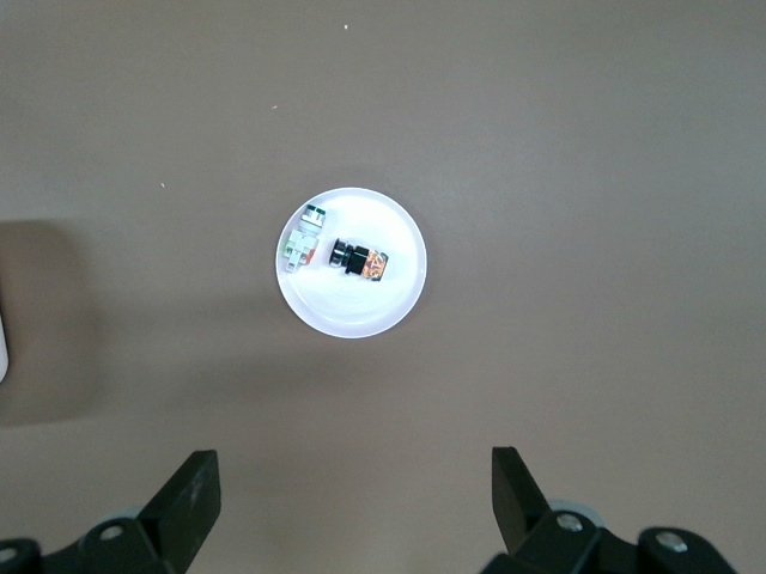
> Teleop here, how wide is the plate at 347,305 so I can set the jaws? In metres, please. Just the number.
0.184
